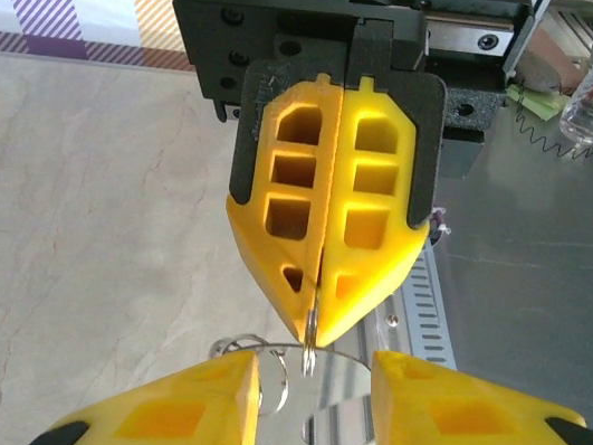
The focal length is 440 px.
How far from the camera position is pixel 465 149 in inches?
6.06

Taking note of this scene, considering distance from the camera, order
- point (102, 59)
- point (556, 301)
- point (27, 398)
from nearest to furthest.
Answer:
point (27, 398) → point (556, 301) → point (102, 59)

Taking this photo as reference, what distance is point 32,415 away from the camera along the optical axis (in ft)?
1.110

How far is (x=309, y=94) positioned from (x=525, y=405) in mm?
82

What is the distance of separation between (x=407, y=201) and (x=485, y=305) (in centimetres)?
38.0

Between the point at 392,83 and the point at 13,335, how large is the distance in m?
0.392

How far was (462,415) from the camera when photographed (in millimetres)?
73

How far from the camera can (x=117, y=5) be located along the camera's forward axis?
2.086 ft

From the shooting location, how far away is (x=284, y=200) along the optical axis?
109 mm

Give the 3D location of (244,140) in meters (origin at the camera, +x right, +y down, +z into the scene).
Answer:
(-0.013, -0.021, 0.111)

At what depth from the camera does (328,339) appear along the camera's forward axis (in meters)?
0.105

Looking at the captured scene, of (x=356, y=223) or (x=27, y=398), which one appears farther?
(x=27, y=398)

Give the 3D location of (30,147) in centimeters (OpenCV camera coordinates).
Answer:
(-30.6, -8.7, 50.9)

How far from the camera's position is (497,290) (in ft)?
1.477

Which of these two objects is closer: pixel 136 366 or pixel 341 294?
pixel 341 294

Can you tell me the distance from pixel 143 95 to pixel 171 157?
0.127 metres

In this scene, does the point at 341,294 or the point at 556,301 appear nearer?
the point at 341,294

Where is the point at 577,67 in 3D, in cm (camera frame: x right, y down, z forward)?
(51.8, -28.4, 77.4)

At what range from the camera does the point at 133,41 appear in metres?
0.681

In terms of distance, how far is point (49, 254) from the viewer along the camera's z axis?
42.4cm

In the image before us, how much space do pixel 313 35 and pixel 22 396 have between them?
1.189 ft

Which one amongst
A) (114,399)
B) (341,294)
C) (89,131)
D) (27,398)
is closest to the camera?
(114,399)

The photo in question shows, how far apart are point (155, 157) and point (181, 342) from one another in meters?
0.235
